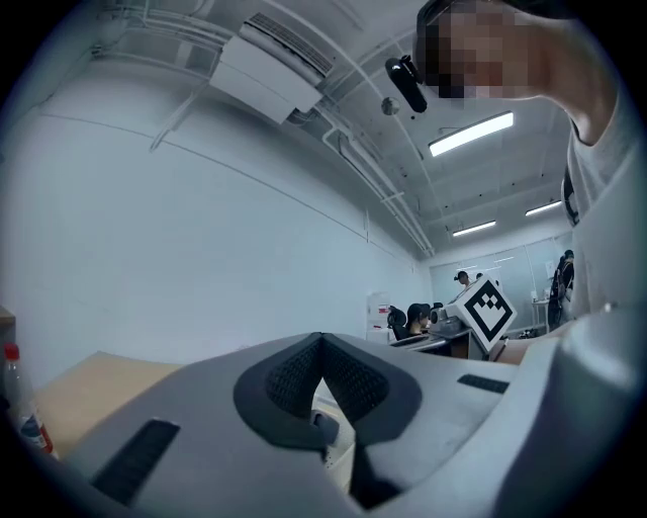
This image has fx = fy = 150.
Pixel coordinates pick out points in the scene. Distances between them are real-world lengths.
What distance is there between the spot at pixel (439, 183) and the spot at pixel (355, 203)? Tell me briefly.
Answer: Estimated: 2.29 metres.
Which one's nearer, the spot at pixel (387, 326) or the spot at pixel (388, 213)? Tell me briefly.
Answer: Looks like the spot at pixel (387, 326).
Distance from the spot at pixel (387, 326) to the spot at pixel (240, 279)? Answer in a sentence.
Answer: I get 1.72 metres.
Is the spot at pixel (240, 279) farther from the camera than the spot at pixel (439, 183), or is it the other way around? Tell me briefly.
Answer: Farther: the spot at pixel (439, 183)
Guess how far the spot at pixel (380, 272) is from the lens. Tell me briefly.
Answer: Approximately 2.48 metres.
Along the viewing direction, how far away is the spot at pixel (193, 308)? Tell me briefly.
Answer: Close to 0.73 metres.
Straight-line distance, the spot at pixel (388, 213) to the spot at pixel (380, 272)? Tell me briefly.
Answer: Looks like 1.84 metres.
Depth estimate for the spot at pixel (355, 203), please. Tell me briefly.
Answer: About 2.39 metres from the camera.
